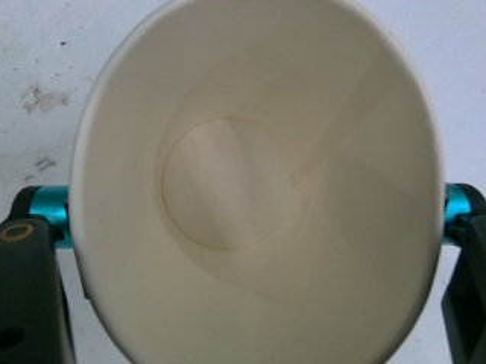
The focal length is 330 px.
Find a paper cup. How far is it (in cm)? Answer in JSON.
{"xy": [257, 190], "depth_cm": 11.3}
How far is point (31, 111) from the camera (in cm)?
15.1
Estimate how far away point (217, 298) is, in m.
0.084
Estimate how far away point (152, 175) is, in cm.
9.5
